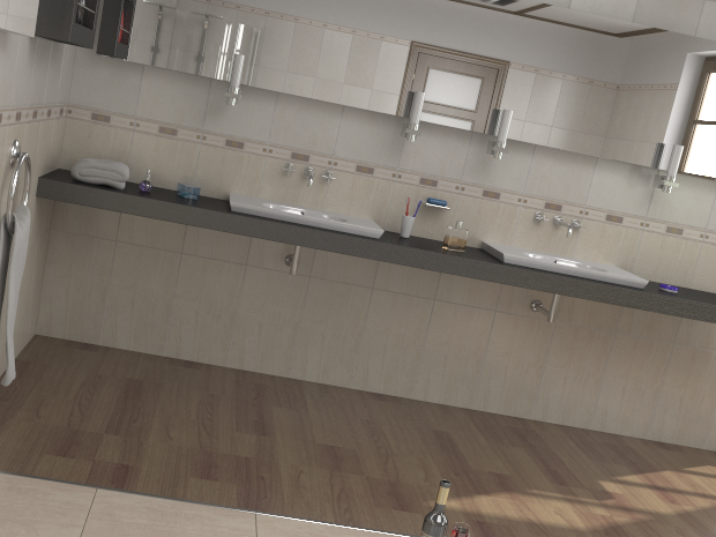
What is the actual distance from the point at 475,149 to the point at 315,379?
1.31 metres

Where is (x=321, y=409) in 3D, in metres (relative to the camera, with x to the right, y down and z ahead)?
(-0.16, 0.62, 4.47)

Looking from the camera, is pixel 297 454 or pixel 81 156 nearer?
pixel 297 454

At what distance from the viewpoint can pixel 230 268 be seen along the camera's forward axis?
4.75 m

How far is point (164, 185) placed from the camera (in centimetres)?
465

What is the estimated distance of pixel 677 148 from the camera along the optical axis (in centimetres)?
471

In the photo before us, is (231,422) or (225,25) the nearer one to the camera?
(231,422)

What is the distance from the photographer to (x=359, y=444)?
4095 mm

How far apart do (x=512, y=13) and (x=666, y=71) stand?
0.76 meters

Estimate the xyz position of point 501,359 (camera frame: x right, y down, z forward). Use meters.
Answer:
(0.69, 0.44, 4.98)

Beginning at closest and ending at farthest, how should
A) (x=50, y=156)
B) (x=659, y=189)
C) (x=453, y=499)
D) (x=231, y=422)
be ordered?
(x=453, y=499) → (x=231, y=422) → (x=50, y=156) → (x=659, y=189)

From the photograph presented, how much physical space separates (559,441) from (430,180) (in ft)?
4.43

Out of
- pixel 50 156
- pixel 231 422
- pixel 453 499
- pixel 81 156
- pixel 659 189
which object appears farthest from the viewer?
pixel 659 189

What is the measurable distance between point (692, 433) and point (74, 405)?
10.1 feet

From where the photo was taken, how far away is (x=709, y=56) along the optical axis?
477cm

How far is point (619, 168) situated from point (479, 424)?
136 centimetres

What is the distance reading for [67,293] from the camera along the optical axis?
4681 millimetres

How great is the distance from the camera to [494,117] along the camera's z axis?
4701 millimetres

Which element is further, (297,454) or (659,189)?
(659,189)

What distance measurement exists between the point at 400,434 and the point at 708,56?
2.21 m

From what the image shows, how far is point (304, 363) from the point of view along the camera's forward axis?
4870mm

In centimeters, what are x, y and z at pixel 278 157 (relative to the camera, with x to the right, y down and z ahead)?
(-36, -50, 470)

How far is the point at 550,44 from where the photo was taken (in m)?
4.68
